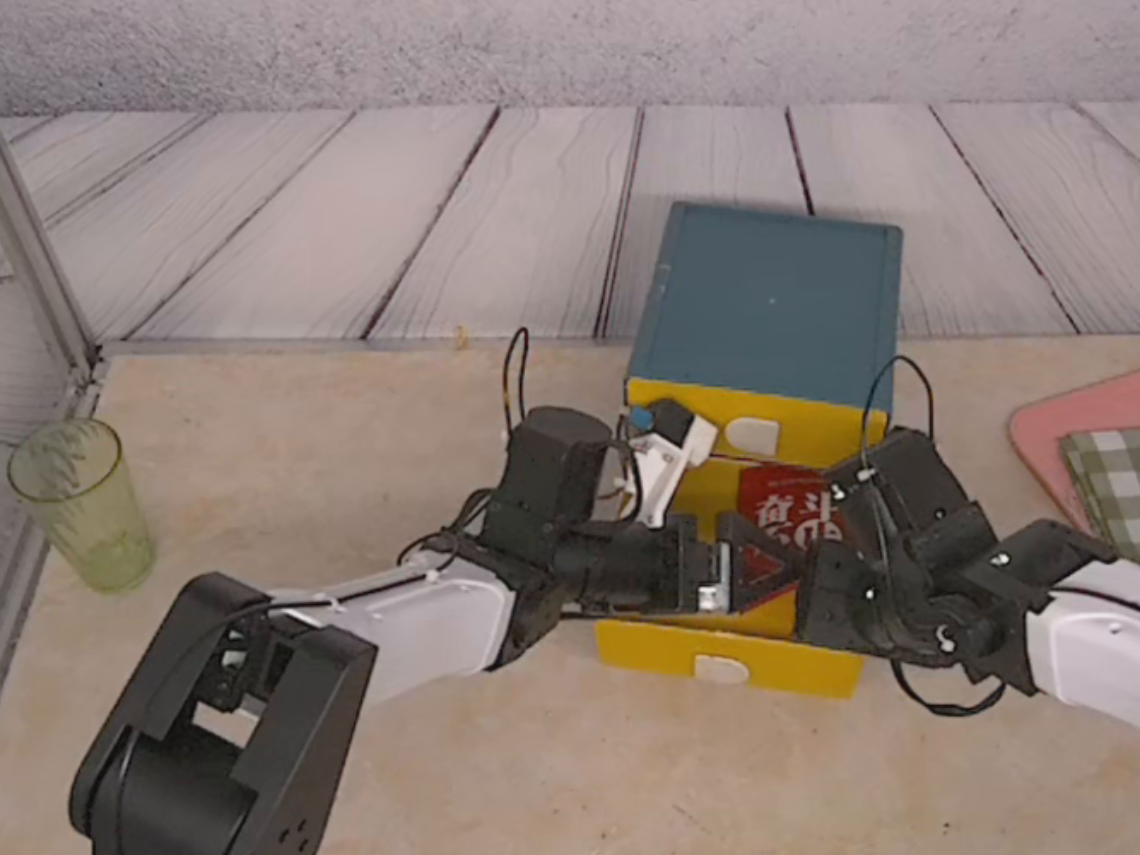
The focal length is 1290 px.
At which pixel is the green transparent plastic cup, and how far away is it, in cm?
(111, 551), 103.6 cm
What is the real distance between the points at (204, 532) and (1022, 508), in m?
0.71
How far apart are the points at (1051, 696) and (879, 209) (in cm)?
63.4
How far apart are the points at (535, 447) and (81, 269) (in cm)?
63.5
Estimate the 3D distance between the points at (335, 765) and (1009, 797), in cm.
57.3
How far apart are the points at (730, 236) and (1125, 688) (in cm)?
52.1
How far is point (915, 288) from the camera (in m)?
1.23
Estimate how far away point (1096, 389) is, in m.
1.20
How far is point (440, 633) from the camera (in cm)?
66.9
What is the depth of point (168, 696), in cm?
55.1
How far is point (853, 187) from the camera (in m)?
1.15
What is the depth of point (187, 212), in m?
1.16
